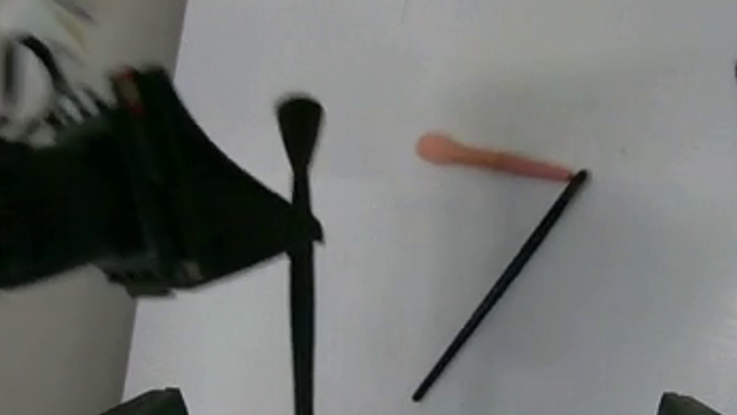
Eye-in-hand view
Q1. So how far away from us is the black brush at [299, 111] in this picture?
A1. 43.5 cm.

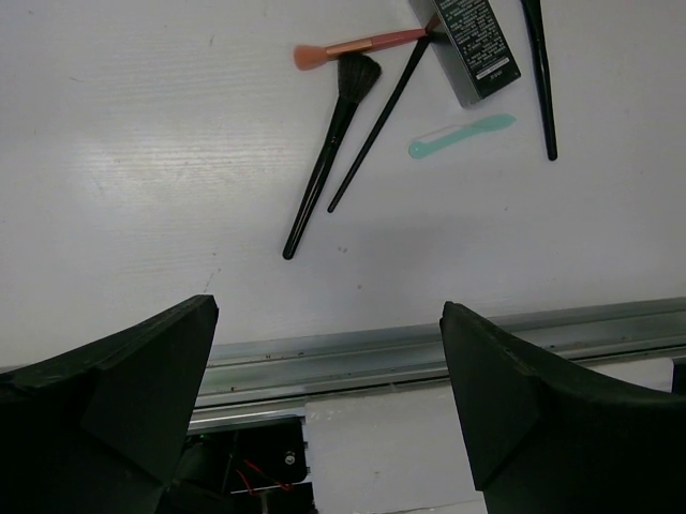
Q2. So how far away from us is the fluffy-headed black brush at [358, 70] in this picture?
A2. 35.8 cm.

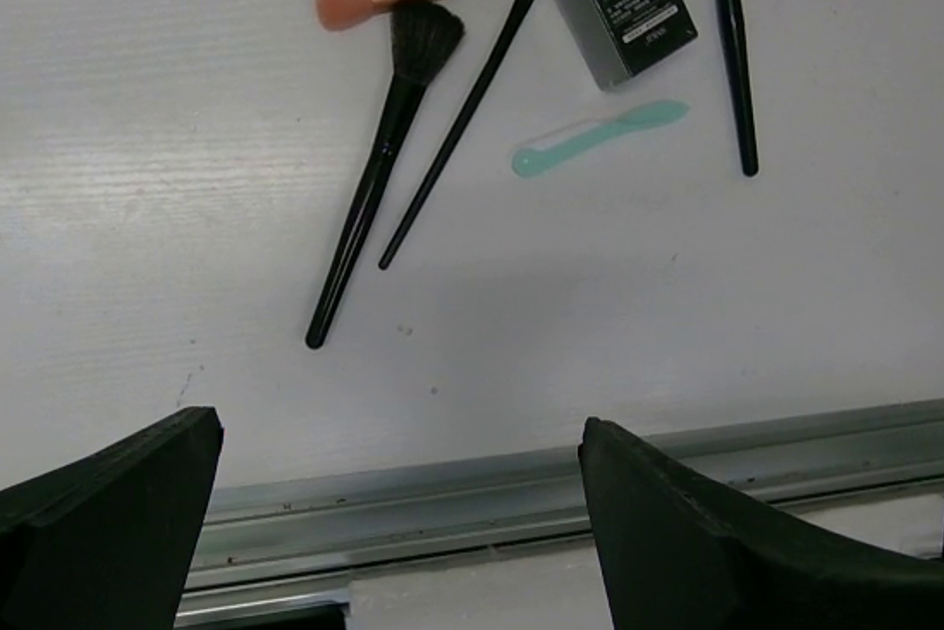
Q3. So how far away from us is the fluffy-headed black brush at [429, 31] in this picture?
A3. 34.3 cm.

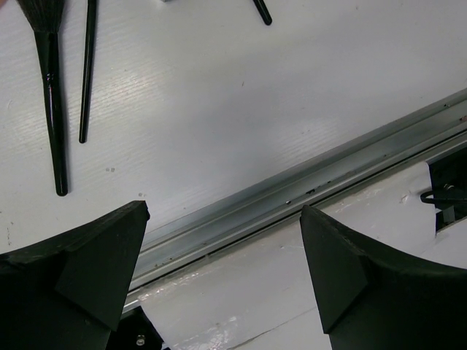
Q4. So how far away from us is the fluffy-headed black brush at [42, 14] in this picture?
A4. 23.9 cm.

